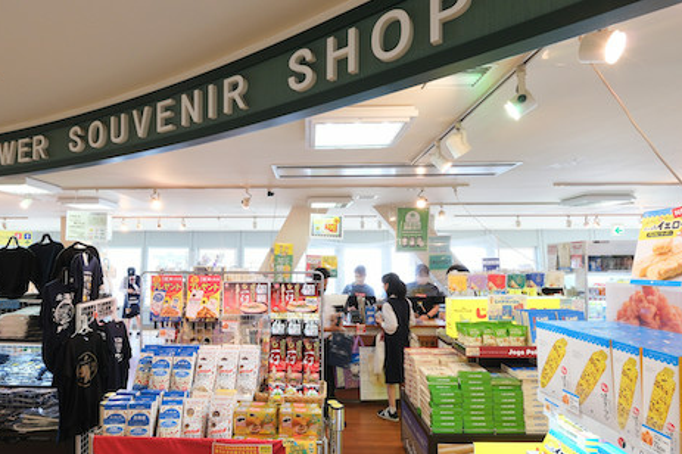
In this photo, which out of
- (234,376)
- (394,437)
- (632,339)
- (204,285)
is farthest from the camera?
(394,437)

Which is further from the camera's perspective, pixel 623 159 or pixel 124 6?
pixel 623 159

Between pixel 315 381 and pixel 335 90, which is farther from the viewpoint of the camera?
pixel 315 381

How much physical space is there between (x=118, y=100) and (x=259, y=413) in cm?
199

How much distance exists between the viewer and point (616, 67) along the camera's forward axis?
3310 mm

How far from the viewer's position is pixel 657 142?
17.1 ft

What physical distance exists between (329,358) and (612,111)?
487cm

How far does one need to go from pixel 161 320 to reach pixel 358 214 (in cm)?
833

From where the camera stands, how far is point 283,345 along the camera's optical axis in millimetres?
4940

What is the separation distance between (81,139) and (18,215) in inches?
415

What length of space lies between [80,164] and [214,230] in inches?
525

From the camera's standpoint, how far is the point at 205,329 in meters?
4.75

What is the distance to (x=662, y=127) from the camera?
469 centimetres

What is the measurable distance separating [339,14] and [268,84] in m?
0.30

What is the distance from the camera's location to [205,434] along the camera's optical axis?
119 inches

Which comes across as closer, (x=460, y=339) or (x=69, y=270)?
(x=69, y=270)

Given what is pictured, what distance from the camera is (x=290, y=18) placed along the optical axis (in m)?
1.57

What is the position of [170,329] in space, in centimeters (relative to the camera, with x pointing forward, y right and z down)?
(479, -175, 104)

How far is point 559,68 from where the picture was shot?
3278mm

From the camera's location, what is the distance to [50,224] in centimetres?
1339

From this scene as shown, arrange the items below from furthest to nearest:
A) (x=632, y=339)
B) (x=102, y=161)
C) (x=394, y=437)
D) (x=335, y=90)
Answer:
1. (x=394, y=437)
2. (x=102, y=161)
3. (x=632, y=339)
4. (x=335, y=90)

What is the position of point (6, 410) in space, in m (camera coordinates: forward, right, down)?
(4.56, -3.40, 1.86)

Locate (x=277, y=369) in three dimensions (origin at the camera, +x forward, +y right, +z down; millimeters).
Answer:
(4827, -659, 1430)
